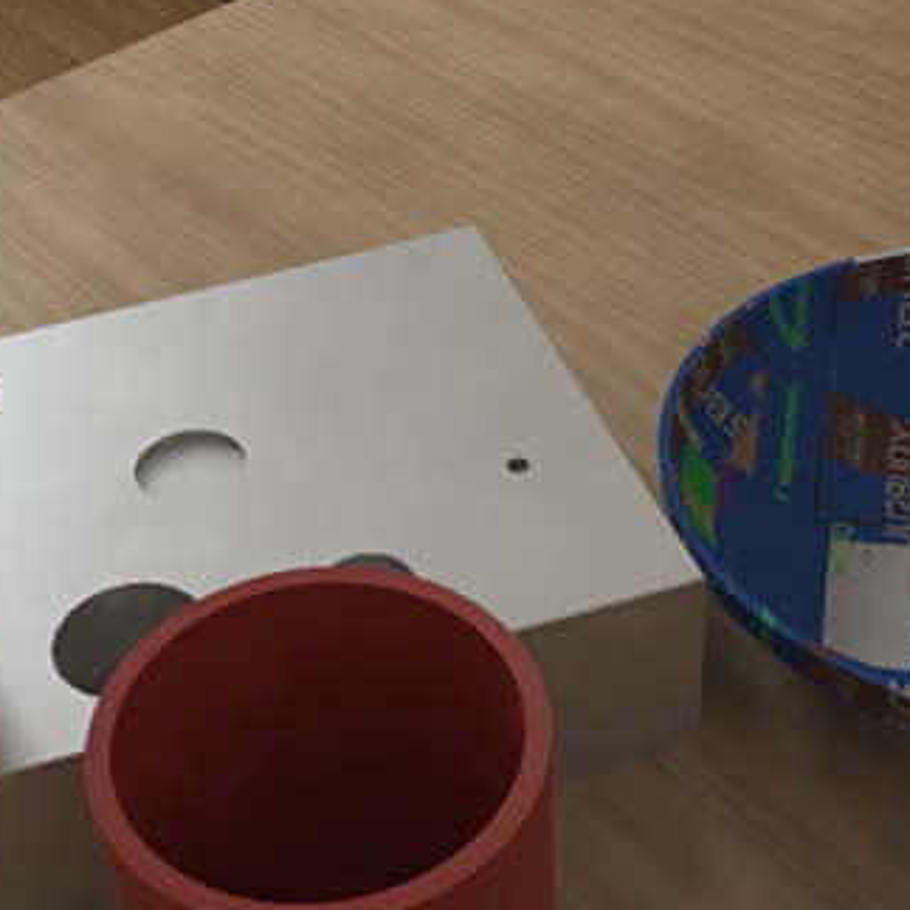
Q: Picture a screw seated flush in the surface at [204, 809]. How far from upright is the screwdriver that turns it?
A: Around 90 degrees
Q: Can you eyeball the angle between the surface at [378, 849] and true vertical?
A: Around 0 degrees
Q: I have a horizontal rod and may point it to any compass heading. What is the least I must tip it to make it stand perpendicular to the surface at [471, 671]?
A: Around 0 degrees
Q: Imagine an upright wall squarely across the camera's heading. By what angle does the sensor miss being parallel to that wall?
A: Around 41 degrees
